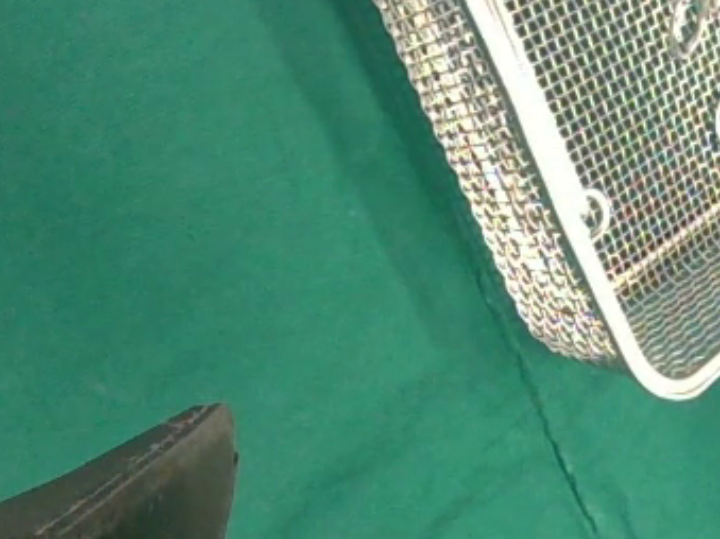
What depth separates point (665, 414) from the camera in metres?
0.376

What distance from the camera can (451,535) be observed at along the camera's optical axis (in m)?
0.334

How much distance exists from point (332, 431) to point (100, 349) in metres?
0.079

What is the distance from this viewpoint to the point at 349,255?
0.315m

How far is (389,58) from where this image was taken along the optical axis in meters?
0.319

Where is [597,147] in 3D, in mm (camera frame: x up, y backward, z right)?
(48, -352, 94)

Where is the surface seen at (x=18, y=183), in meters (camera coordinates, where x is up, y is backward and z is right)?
(0.023, -0.274, -0.094)

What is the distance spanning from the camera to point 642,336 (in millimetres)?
336

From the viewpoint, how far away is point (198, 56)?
29.3cm

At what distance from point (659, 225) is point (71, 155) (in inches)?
8.81

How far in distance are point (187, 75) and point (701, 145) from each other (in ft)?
0.697

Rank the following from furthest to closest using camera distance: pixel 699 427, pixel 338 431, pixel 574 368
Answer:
1. pixel 699 427
2. pixel 574 368
3. pixel 338 431

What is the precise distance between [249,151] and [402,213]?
0.186 feet

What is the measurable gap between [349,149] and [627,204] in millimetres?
120

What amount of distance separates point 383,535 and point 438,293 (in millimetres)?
88

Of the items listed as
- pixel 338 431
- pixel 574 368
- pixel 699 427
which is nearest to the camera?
pixel 338 431

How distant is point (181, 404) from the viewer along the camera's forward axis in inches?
11.57

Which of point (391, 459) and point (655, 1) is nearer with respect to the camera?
point (391, 459)

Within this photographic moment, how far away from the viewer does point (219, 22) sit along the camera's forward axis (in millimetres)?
295

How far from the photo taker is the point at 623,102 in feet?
1.170

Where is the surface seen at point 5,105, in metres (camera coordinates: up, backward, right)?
(0.045, -0.273, -0.096)
